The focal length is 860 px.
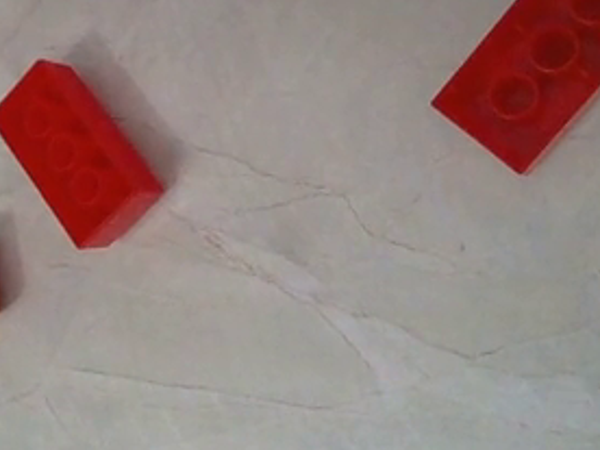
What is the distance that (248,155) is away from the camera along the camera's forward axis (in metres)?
0.292

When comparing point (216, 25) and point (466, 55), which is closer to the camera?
point (466, 55)

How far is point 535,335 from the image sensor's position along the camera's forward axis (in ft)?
0.863

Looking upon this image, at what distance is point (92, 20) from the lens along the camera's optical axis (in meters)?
0.312

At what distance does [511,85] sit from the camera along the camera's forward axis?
24.3cm

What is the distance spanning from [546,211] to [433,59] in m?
0.056

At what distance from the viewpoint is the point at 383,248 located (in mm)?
277

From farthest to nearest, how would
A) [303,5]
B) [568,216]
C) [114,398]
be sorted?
[114,398] → [303,5] → [568,216]

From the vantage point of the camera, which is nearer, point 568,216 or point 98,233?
point 568,216

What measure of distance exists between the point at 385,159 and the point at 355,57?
3.5 centimetres

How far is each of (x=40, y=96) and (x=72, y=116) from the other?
0.053ft

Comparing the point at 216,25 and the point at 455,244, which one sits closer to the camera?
the point at 455,244

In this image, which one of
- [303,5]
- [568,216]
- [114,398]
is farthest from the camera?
[114,398]

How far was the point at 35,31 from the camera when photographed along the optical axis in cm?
32.1

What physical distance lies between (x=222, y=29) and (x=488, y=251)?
0.376 ft

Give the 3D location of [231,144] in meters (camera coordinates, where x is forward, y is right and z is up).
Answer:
(0.294, -0.024, 0.028)

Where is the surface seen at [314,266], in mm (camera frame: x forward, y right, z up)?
(285, 4, -13)

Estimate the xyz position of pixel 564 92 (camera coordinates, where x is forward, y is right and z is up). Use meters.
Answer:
(0.239, 0.070, 0.036)

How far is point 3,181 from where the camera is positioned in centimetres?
32.8

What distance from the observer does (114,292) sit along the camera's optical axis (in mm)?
311

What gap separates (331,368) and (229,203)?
6.4cm

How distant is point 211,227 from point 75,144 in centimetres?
5.6

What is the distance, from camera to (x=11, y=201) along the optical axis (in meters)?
0.326
